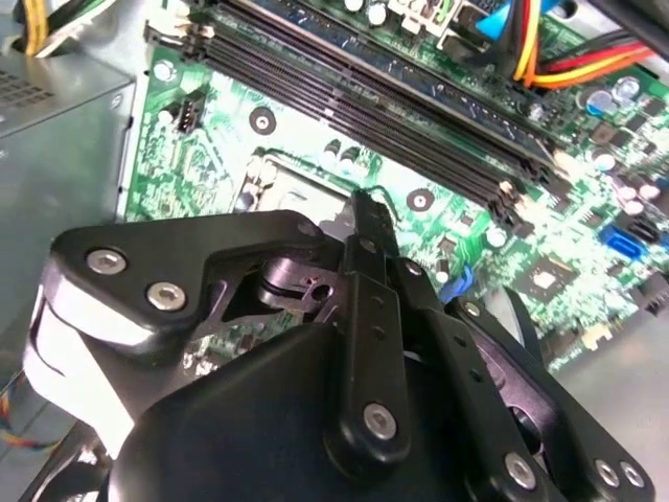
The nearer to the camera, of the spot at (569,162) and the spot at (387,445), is the spot at (387,445).
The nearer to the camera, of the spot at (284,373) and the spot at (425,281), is the spot at (284,373).
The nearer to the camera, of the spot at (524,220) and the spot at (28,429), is the spot at (524,220).
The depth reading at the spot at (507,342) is 112 millimeters.
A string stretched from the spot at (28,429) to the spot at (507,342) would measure 215 millimeters.
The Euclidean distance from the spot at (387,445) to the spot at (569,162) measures 123 millimeters.
